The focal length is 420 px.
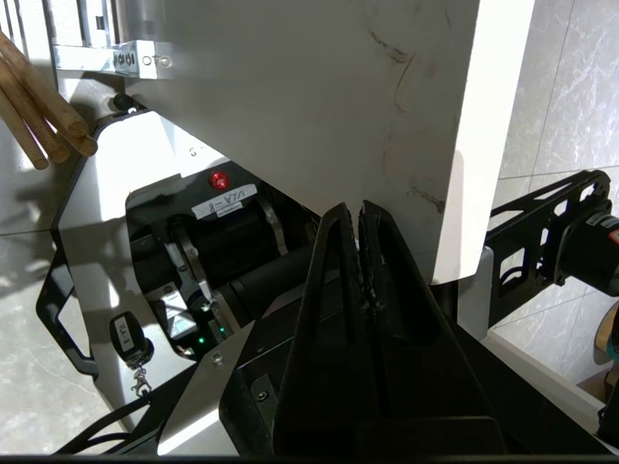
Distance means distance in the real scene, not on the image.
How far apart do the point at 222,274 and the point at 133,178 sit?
213mm

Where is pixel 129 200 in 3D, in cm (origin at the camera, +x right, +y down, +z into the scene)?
(-27.2, -4.7, 64.2)

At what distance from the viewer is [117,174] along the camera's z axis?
61.6cm

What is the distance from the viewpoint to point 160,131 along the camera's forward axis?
24.17 inches

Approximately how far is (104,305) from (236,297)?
334 millimetres

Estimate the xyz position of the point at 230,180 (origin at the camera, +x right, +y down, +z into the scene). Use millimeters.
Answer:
(-134, -86, 712)

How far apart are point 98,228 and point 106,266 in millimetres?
65

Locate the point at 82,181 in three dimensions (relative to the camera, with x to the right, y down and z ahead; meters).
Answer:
(-0.320, -0.071, 0.599)

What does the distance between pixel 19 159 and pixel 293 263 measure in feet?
2.018

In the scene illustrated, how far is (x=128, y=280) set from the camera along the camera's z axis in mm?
685

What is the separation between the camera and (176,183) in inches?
26.41

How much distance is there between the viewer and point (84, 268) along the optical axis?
651mm

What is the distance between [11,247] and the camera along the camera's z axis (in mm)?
835

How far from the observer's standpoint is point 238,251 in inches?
29.05

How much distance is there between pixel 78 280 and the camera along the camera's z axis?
0.655 m

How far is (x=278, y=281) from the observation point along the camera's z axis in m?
0.479
